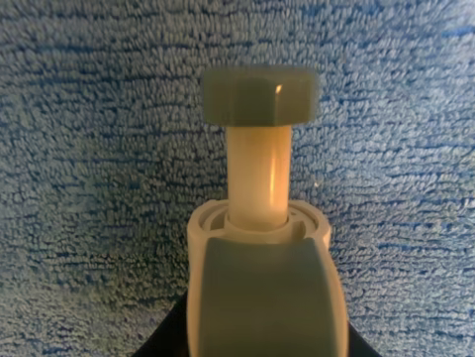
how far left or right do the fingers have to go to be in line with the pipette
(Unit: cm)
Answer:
right 0.4
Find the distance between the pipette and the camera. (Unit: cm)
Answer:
7.2
